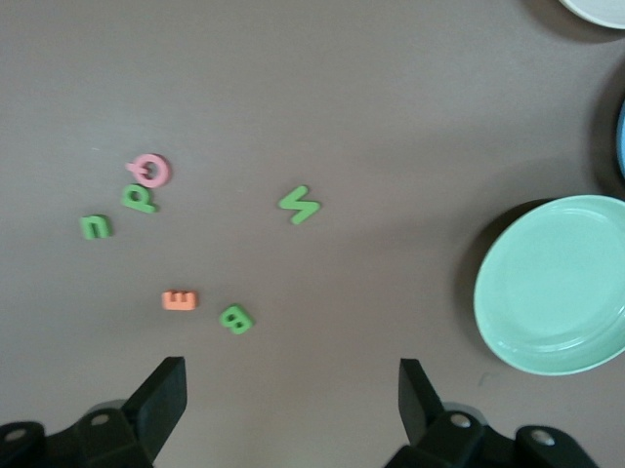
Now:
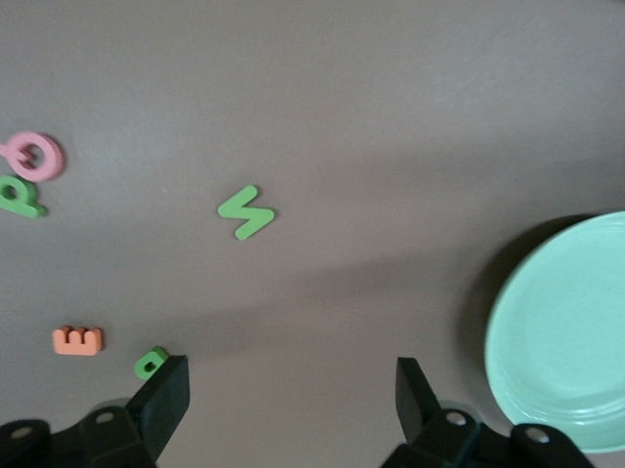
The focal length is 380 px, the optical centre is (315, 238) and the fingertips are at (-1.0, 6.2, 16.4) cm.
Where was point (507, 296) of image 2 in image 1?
[491, 261]
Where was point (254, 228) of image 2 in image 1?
[305, 215]
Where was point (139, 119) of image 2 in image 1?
[220, 139]
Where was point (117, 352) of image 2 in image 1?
[207, 308]
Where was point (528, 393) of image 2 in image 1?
[509, 334]
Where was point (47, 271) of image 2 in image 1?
[158, 250]
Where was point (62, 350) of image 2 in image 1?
[168, 306]
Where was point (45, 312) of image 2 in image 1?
[157, 279]
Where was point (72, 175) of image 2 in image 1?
[176, 182]
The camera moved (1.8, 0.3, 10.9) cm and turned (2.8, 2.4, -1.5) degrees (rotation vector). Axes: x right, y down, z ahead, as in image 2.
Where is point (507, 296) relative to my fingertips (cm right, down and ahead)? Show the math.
Match in image 1: (491, 261)
Lens distortion: small
With the camera's turn undone = (491, 261) rotated by (-2.8, -2.4, 1.5) degrees = (472, 283)
Disparity in x = 472 - 507 = -35 px
Pixels from centre = 472 - 315 = 157 px
Depth = (focal length * move right - pixels from centre * move ahead) / disparity = (380 * 1.8 - 157 * 10.9) / (-35) = (684 - 1711.3) / (-35) = -1027.3 / (-35) = 29.4 cm
Right of the camera ≈ 15.0 cm
Down from the camera ≈ 4.6 cm
Offset = (right, down, depth) - fingertips = (15.0, 4.6, 29.4) - (-1.0, 6.2, 16.4) = (16.0, -1.6, 13.0) cm
Would closing now pinch that exact spot? no
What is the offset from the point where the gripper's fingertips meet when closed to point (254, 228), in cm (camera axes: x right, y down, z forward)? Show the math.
Match in image 1: (305, 215)
Lens distortion: small
With the camera's turn undone = (305, 215) rotated by (-2.8, -2.4, 1.5) degrees = (289, 233)
Disparity in x = 289 - 254 = 35 px
Pixels from centre = 289 - 315 = -26 px
Depth = (focal length * move right - pixels from centre * move ahead) / disparity = (380 * 1.8 - (-26) * 10.9) / 35 = (684 - (-283.4)) / 35 = 967.4 / 35 = 27.6 cm
Right of the camera = (x - centre x) * depth / focal length = (254 - 315) * 27.6 / 380 = -4.4 cm
Down from the camera = (y - centre y) * depth / focal length = (228 - 238) * 27.6 / 380 = -0.7 cm
Offset = (right, down, depth) - fingertips = (-4.4, -0.7, 27.6) - (-1.0, 6.2, 16.4) = (-3.4, -6.9, 11.2) cm
Would closing now pinch that exact spot? no
